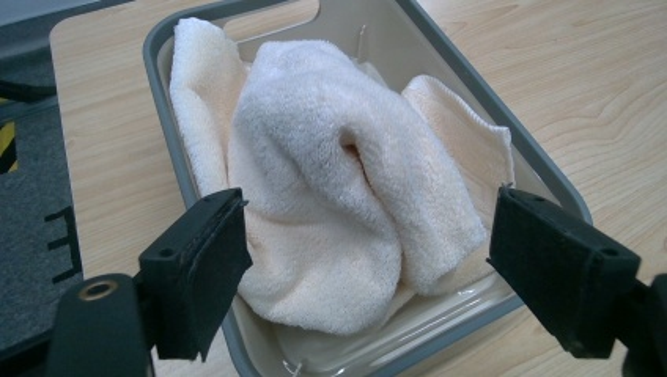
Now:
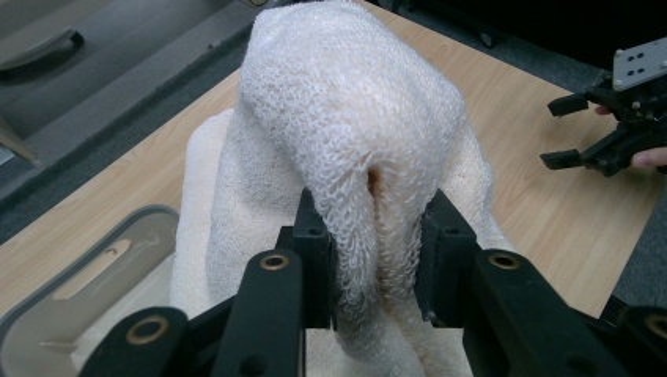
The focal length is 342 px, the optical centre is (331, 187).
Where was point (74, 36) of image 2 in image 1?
out of view
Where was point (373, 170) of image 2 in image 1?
moved
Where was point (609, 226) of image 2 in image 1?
out of view
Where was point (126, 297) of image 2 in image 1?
hidden
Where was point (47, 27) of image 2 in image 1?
out of view
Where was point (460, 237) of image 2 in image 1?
on the gripper
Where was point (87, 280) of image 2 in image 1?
[260, 29]
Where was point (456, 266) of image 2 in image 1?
on the gripper
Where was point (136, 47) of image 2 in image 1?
out of view
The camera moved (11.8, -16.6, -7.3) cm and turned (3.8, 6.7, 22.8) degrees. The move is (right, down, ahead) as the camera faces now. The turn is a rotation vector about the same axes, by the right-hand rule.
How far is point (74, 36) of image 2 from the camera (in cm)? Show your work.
In image 1: out of view, so can't triangulate
Depth ≈ 160.7 cm
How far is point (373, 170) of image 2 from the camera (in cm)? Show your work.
In image 1: it moved, so can't triangulate
Depth ≈ 8.1 cm
